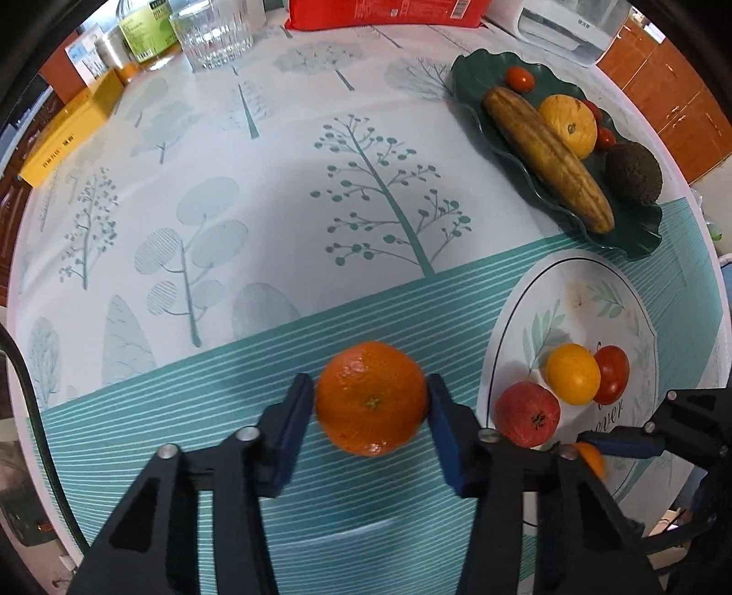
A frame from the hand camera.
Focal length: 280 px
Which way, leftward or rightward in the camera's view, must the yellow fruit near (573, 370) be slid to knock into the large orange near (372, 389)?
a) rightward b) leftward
b
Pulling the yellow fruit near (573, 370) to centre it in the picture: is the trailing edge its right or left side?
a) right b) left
a
